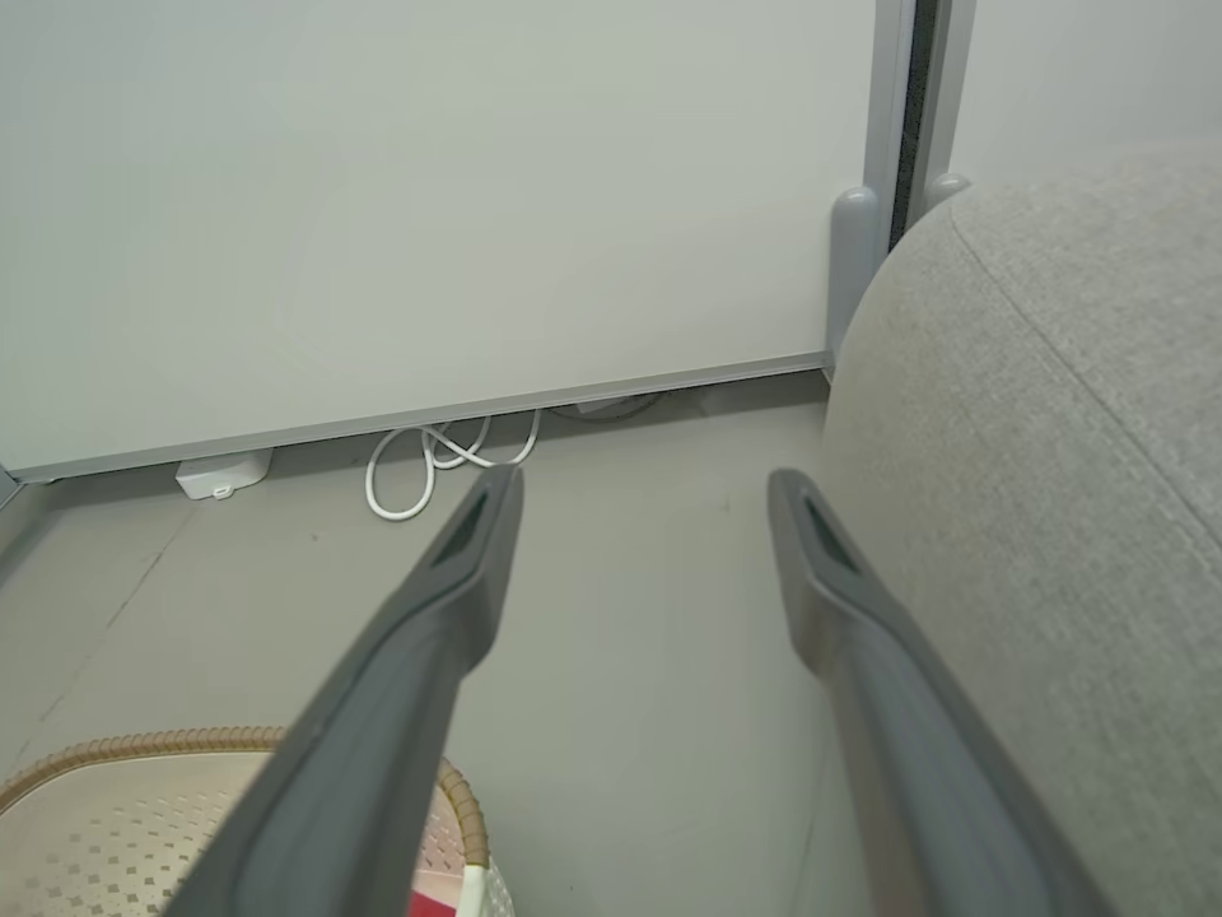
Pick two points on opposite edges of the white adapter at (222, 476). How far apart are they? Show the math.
Physical size ~ 9.8 cm
Edge pixels: (178, 483), (267, 470)
Size in pixels = sqrt((267 - 178)**2 + (483 - 470)**2) = 90 px
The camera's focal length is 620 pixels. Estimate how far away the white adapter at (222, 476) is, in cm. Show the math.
Distance from the camera = focal length * physical size / size in pixels = 620 * 9.8 / 90 = 67.5 cm
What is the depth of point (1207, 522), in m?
0.13
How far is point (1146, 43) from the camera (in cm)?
46.2
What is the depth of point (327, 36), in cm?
43.3
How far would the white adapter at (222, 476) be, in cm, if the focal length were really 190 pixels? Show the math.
Distance from the camera = focal length * physical size / size in pixels = 190 * 9.8 / 90 = 20.7 cm
